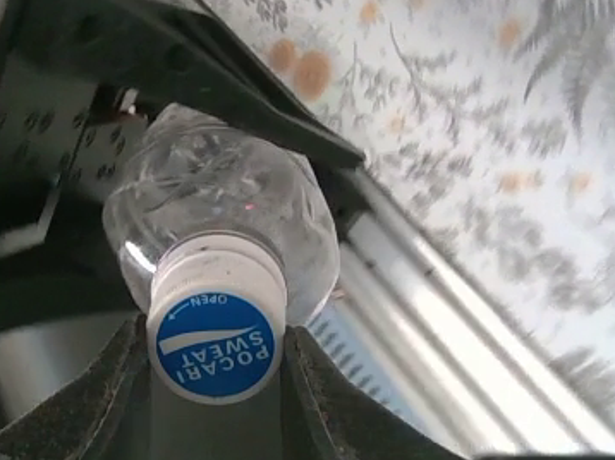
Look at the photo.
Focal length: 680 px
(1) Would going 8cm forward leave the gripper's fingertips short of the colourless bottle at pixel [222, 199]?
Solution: No
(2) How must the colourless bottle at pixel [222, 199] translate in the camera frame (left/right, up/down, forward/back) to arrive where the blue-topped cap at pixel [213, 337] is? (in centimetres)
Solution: 0.1 to the left, then 3.0 down, then 4.8 back
